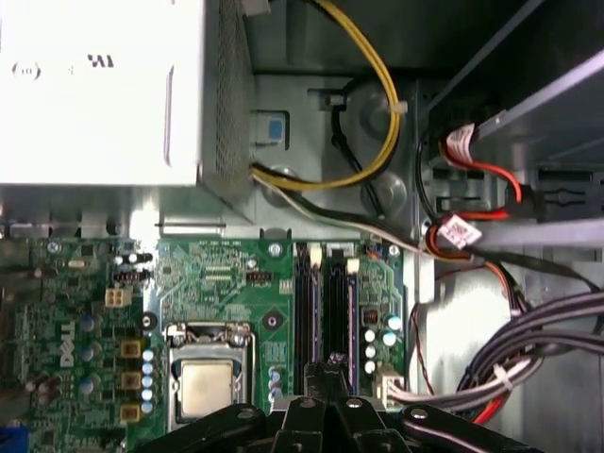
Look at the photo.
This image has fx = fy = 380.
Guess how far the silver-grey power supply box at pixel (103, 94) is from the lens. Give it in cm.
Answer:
8.7 cm.
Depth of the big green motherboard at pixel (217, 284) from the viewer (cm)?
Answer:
22.7 cm.
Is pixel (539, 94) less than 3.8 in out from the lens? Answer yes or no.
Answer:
No.
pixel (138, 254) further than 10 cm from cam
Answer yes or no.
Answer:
Yes.
